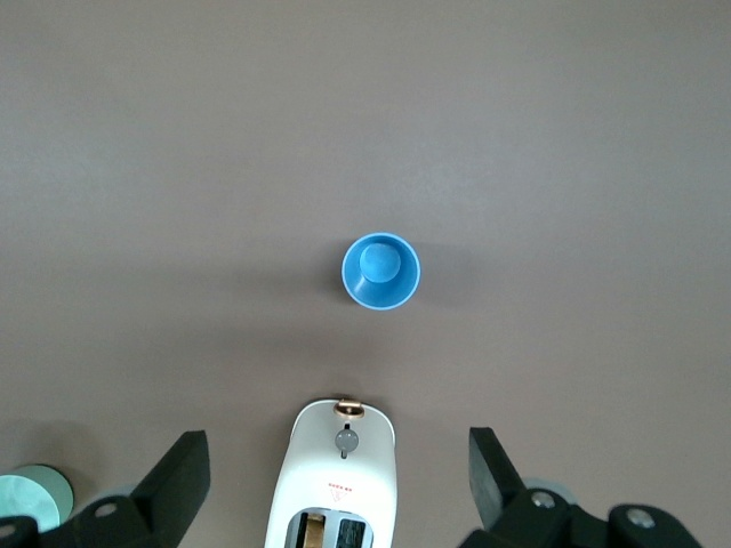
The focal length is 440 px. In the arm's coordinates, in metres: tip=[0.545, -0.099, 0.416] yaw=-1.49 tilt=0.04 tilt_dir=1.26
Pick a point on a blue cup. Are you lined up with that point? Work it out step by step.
Blue cup: at (382, 268)
Spot straight below the gripper: (367, 297)
Error right in the picture ~ 0.017 m
Error up in the picture ~ 0.028 m
Picture right, in the arm's axes = (cos(yaw), sin(yaw)) = (cos(-1.49), sin(-1.49)) = (0.081, -0.997)
Picture up, in the arm's axes = (-sin(yaw), cos(yaw)) = (0.997, 0.081)
Move = error right * picture right + error up * picture up = 0.017 * (0.081, -0.997) + 0.028 * (0.997, 0.081) = (0.029, -0.015) m
Target = tip + move = (0.545, -0.099) + (0.029, -0.015) = (0.574, -0.114) m
Length of the move = sqrt(0.029**2 + (-0.015)**2) = 0.033 m
Lined up (within 0.02 m)? 0.033 >= 0.02, so no
